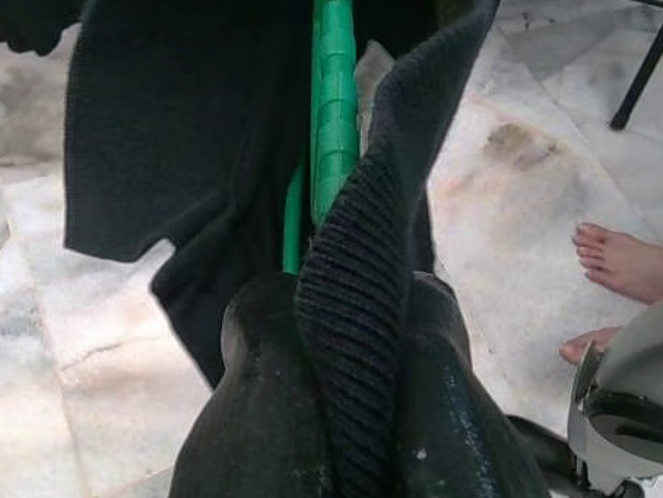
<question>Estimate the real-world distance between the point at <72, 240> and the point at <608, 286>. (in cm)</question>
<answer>84.5 cm.</answer>
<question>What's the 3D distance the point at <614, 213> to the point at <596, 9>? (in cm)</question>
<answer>47.8 cm.</answer>
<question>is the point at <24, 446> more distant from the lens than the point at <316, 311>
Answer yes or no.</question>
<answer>Yes.</answer>
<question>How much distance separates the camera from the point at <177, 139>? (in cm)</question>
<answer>15.0 cm.</answer>
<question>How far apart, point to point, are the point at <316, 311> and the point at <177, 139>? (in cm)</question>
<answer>10.0 cm.</answer>
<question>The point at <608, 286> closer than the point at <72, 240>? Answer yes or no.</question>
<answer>No.</answer>
